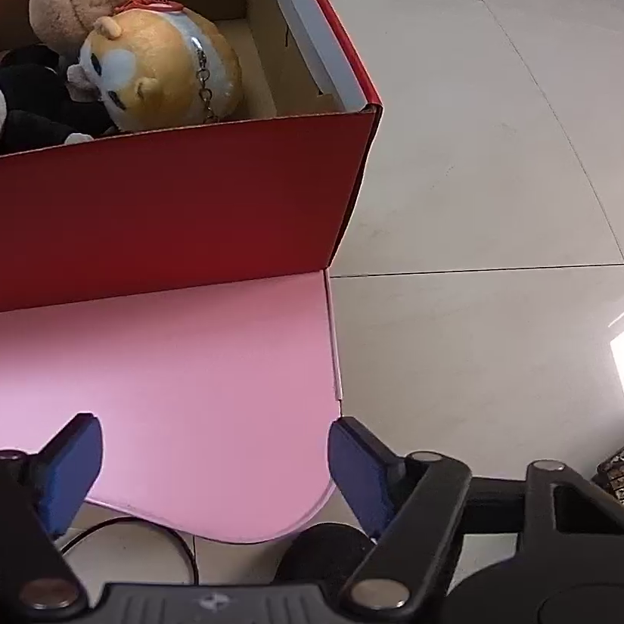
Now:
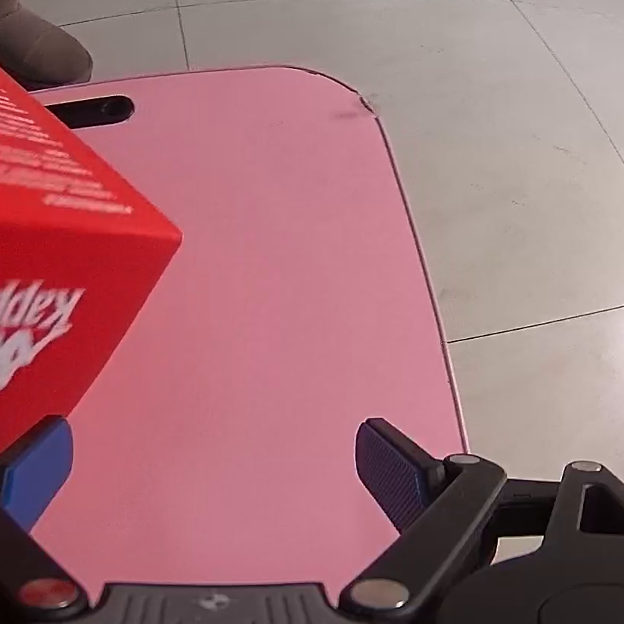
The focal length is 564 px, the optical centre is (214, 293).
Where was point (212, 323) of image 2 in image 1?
hidden
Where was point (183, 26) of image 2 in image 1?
hidden
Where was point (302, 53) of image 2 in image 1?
hidden
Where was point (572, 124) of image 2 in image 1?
[532, 114]
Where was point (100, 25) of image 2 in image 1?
out of view
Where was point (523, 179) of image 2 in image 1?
[475, 156]
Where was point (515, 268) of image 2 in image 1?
[458, 231]
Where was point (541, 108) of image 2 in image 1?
[502, 98]
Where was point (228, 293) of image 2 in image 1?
hidden
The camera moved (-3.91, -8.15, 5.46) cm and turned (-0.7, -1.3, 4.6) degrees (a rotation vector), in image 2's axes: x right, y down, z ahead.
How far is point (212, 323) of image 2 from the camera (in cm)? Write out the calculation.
Match in image 1: hidden, so can't triangulate
Depth by eye ≈ 27.2 cm
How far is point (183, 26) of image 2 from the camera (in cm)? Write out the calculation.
Match in image 1: hidden, so can't triangulate
Depth by eye ≈ 80.7 cm
